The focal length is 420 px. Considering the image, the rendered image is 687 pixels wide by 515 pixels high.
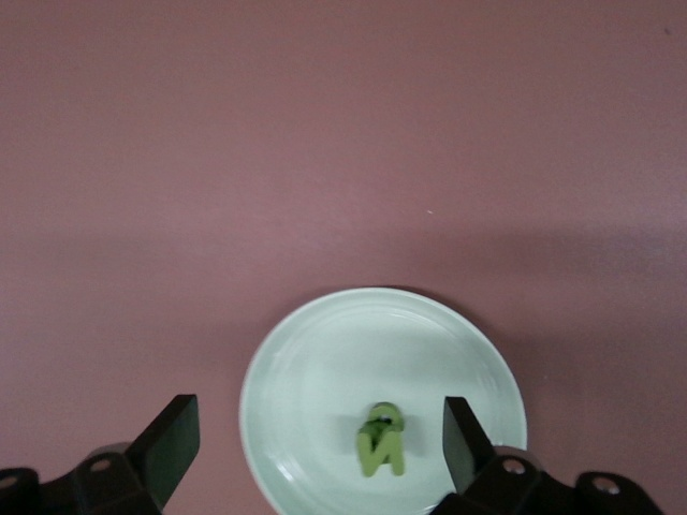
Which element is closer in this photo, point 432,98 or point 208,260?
point 432,98

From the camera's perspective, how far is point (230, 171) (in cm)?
32.6

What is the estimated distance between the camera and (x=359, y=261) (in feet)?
1.024

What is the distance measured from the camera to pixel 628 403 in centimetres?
28.4

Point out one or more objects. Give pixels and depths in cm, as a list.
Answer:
- green plate (322, 354): 31.6 cm

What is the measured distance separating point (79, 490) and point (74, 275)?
31.7 cm

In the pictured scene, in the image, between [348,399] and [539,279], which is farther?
[348,399]

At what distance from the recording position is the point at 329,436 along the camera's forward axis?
320 millimetres

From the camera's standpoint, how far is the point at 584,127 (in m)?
0.280

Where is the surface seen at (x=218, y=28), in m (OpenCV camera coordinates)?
(-0.101, -0.183, 0.323)

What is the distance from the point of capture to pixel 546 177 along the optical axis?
0.286m

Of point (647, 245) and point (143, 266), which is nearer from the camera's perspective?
point (647, 245)

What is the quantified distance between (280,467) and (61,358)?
21.8cm

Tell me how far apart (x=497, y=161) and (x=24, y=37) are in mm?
406

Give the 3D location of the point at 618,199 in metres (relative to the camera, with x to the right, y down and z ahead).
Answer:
(0.183, -0.043, 0.278)

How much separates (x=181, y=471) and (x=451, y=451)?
8.9 centimetres

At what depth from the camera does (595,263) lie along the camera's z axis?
0.929ft

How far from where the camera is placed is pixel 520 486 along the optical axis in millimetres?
97
